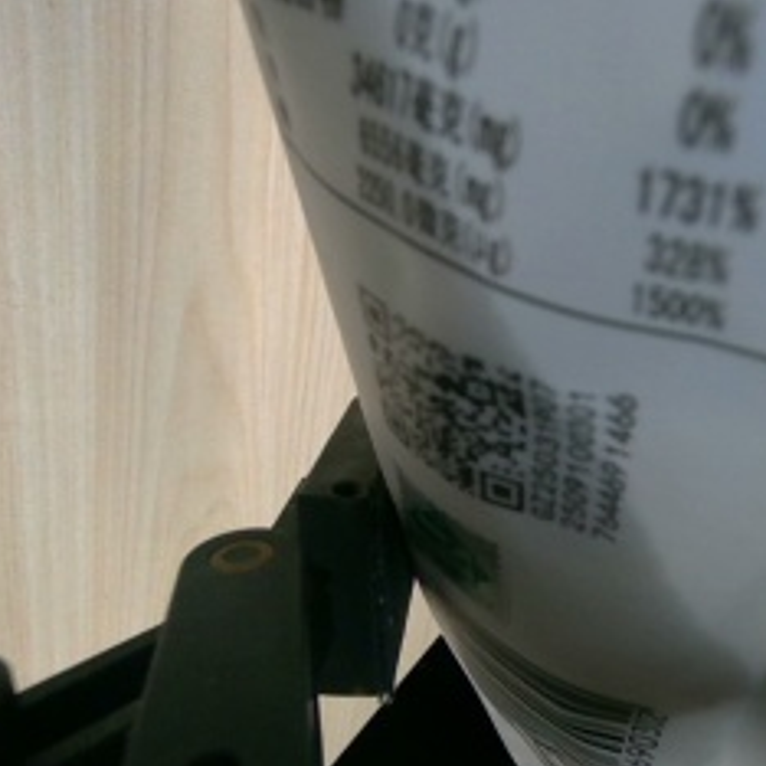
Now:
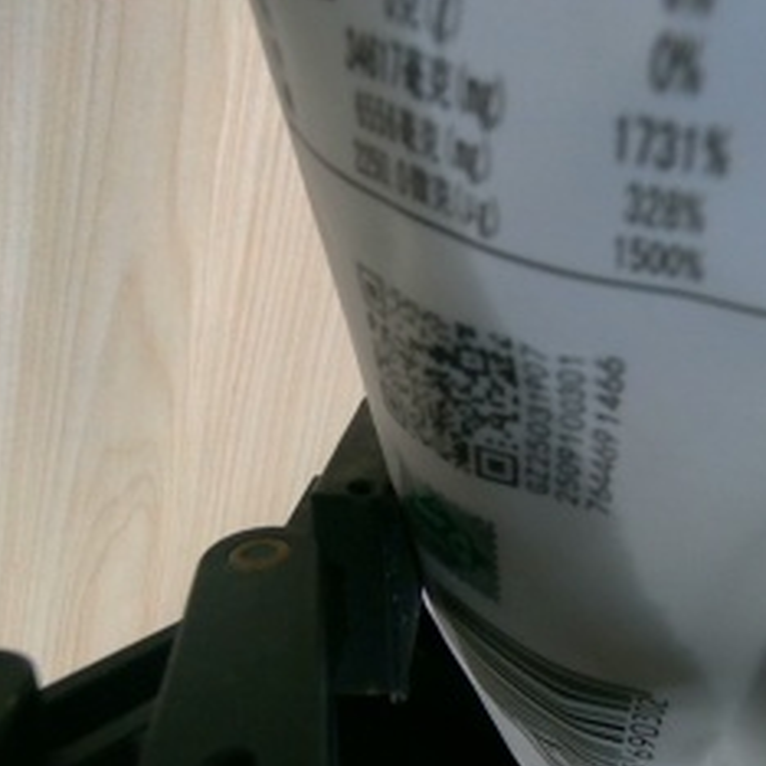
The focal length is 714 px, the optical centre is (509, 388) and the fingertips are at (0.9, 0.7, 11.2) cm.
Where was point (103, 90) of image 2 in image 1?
[153, 123]
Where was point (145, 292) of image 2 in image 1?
[209, 320]
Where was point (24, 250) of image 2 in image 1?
[92, 288]
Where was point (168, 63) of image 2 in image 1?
[214, 91]
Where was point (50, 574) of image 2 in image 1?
[139, 604]
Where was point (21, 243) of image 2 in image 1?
[88, 282]
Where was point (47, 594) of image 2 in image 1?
[138, 624]
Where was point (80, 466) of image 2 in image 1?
[159, 495]
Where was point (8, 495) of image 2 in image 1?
[94, 529]
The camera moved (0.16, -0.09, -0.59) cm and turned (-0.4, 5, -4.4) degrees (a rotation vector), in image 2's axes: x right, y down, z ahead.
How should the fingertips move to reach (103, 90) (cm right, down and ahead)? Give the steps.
In image 1: (153, 123)
Lens distortion: small, but the parallax is too slight for a reliable depth
Estimated depth ≈ 17.3 cm
Right of the camera = (x - centre x) * depth / focal length = (103 - 509) * 17.3 / 714 = -9.8 cm
Down from the camera = (y - centre y) * depth / focal length = (90 - 388) * 17.3 / 714 = -7.2 cm
Offset = (right, down, depth) - fingertips = (-9.8, -7.2, 17.3) - (0.9, 0.7, 11.2) = (-10.7, -7.9, 6.1) cm
Between the fingers? no
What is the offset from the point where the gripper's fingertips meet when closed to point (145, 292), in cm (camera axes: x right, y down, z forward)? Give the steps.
In image 1: (209, 320)
Lens distortion: small
Without the rotation = (209, 320) rotated by (0.4, -5, 4.4) degrees = (139, 286)
Parallax in x = 139 - 145 = -6 px, too small to triangulate
Estimated depth ≈ 21.1 cm
Right of the camera = (x - centre x) * depth / focal length = (145 - 509) * 21.1 / 714 = -10.8 cm
Down from the camera = (y - centre y) * depth / focal length = (292 - 388) * 21.1 / 714 = -2.8 cm
Offset = (right, down, depth) - fingertips = (-10.8, -2.8, 21.1) - (0.9, 0.7, 11.2) = (-11.7, -3.5, 9.9) cm
Between the fingers? no
